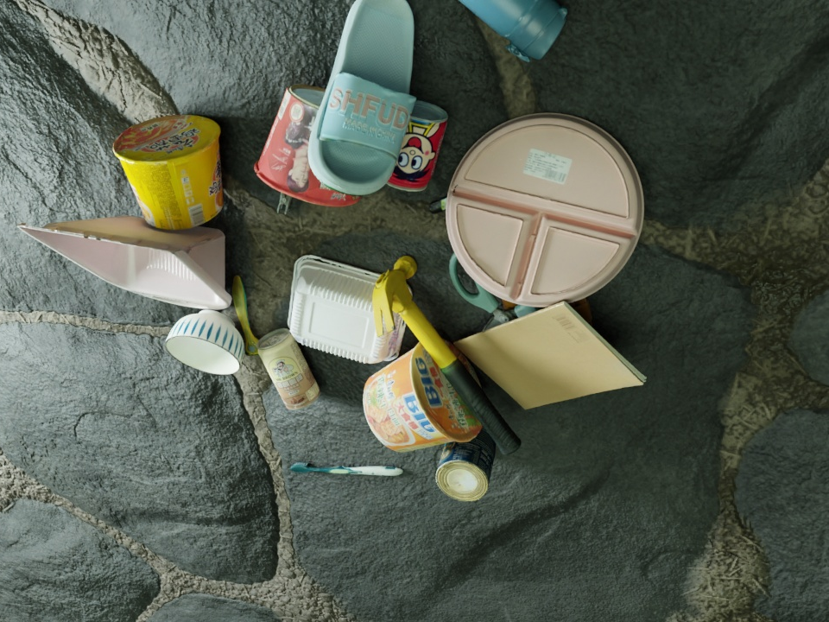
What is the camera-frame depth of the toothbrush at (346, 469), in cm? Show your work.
Opposite edges: (289, 467), (403, 472)
Physical size across the view ≈ 18.5 cm
Size in the image = √((403 − 289)² + (472 − 467)²) = 114 px
Focal length ≈ 790 px
Depth = focal length × physical size ÷ size in the image = 790 × 18.5 ÷ 114 = 128.2 cm
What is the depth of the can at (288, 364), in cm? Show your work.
Opposite edges: (269, 332), (307, 406)
Physical size across the view ≈ 12.5 cm
Size in the image = √((307 − 269)² + (406 − 332)²) = 83 px
Depth = focal length × physical size ÷ size in the image = 790 × 12.5 ÷ 83 = 119.0 cm
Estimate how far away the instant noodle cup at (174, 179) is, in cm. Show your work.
Opposite edges: (168, 115), (168, 230)
Physical size across the view ≈ 15.1 cm
Size in the image = 230 − 115 = 115 px
Depth = focal length × physical size ÷ size in the image = 790 × 15.1 ÷ 115 = 103.7 cm
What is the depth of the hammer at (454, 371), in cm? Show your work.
Opposite edges: (395, 261), (508, 454)
Physical size across the view ≈ 29.6 cm
Size in the image = √((508 − 395)² + (454 − 261)²) = 224 px
Depth = focal length × physical size ÷ size in the image = 790 × 29.6 ÷ 224 = 104.4 cm
